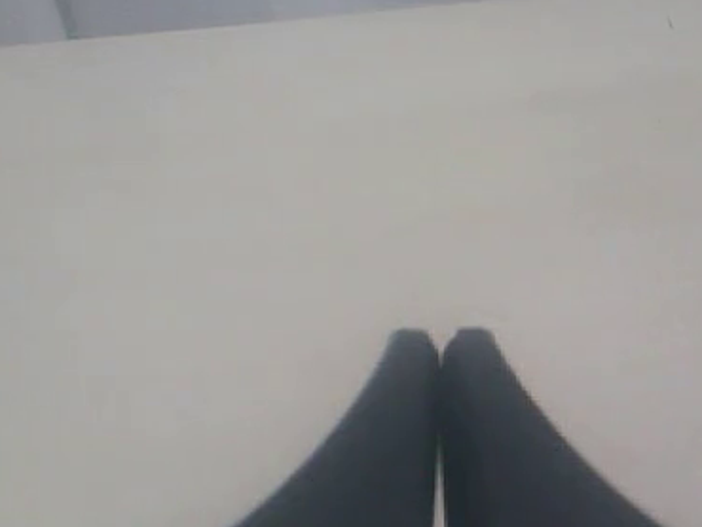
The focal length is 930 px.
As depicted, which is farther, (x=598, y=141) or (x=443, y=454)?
(x=598, y=141)

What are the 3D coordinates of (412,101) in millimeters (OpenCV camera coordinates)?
(37, -99, 562)

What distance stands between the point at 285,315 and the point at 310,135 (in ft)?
0.51

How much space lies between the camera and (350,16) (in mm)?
679

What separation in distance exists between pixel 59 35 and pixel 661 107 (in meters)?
0.52

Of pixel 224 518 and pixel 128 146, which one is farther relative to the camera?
pixel 128 146

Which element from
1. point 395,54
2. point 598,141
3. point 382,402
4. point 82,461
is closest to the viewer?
point 382,402

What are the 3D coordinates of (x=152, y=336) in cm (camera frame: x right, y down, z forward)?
(-8.5, 3.1, 42.5)

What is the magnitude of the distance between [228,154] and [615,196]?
0.719 ft

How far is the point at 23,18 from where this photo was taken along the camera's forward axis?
2.555 ft

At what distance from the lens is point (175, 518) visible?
34.7 centimetres

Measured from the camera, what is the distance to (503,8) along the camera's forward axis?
0.66 m

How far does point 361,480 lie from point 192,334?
1.141ft

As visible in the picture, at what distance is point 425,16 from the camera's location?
0.66m

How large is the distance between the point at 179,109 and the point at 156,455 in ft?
0.91

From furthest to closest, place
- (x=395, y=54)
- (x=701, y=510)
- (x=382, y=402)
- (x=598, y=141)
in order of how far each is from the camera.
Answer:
(x=395, y=54) > (x=598, y=141) > (x=701, y=510) > (x=382, y=402)

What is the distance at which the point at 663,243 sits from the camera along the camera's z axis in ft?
1.39

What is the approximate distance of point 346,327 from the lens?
410mm

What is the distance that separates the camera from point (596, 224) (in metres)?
0.44

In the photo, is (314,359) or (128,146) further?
(128,146)

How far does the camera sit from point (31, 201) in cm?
52.5

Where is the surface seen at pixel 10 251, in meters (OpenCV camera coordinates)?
(-0.168, -0.008, 0.490)

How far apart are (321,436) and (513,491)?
0.29 meters
